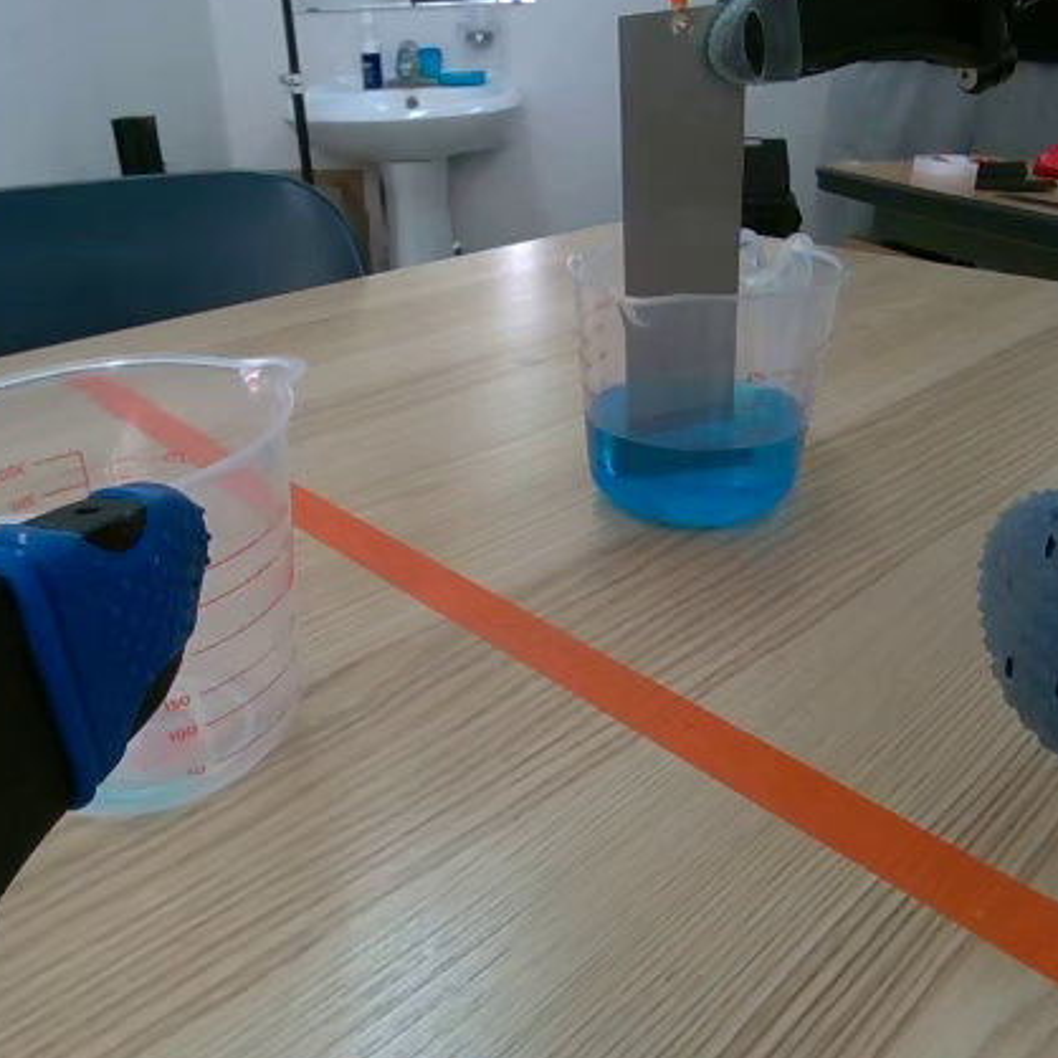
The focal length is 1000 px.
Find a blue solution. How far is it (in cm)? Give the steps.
Pixel: (720, 472)
Edge pixels: (591, 456), (798, 456)
Apparent size = 798 − 591 = 207 px
Physical size ≈ 7.2 cm
Distance = focal length × physical size / apparent size = 1000 × 7.2 / 207 = 34.8 cm
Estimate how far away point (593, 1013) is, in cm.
18.3
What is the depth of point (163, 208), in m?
0.685
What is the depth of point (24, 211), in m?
0.644
